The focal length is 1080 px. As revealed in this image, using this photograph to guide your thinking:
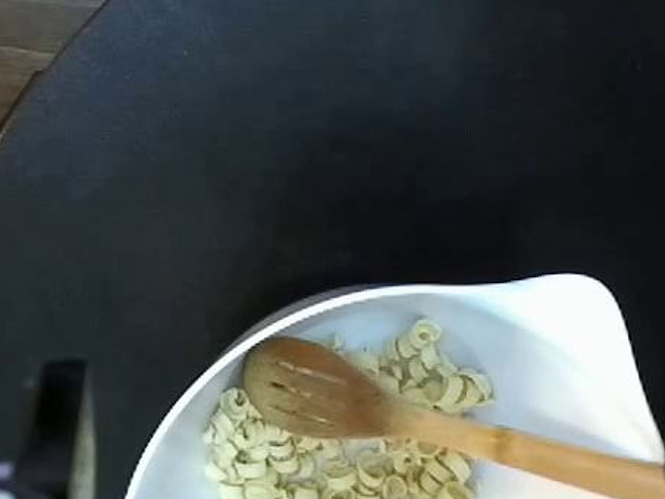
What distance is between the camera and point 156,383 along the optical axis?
0.691 metres

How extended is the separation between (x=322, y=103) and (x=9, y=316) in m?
0.235

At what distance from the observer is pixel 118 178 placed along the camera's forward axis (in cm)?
64.4

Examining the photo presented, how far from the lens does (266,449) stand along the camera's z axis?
66.8 centimetres

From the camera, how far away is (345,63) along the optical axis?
2.119 feet

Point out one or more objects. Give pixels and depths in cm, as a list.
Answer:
- wooden spoon [536, 457]: 57.5 cm

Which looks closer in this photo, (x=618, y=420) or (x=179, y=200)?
(x=618, y=420)

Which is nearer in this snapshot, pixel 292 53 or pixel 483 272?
pixel 292 53

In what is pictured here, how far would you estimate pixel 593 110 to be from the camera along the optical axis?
2.219 ft

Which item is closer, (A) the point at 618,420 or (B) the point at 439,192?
(A) the point at 618,420

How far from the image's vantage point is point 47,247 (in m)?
0.649

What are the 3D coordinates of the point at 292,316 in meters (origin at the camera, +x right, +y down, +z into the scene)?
(-0.021, 0.035, 0.554)

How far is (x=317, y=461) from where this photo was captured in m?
0.689

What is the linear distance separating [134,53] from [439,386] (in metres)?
0.277

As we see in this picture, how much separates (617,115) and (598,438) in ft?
0.653

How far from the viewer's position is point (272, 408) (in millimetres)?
649

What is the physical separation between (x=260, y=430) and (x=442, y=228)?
0.556ft

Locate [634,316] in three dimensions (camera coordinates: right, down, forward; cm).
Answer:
(18.9, 4.3, 71.3)
